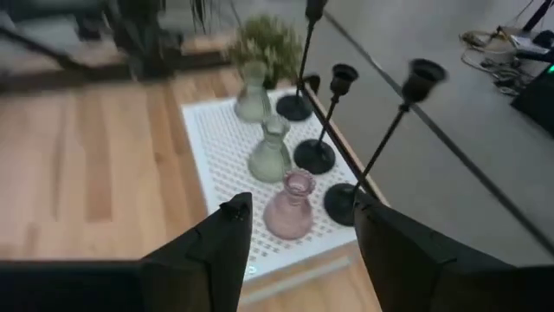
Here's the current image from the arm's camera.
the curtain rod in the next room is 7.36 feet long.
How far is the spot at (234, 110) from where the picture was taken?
The photo places the spot at (234, 110) at a depth of 51.4 cm.

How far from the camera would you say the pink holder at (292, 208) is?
In this image, the depth of the pink holder at (292, 208) is roughly 36.2 cm.

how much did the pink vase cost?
can't tell from the photo

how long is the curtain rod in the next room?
it's 7.36 feet long.

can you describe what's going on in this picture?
a black two-fingered gripper is pointed at a white dotted board on a wooden surface. on the board are a pink vase, two pale green vases and three black stands with cups on top. the background is blurry, with some greenery at the far end and cables off to the right.

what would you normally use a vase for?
it's normally used for holding flowers or as decoration.

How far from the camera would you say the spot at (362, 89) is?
The spot at (362, 89) appears at a camera distance of 224.3 cm.

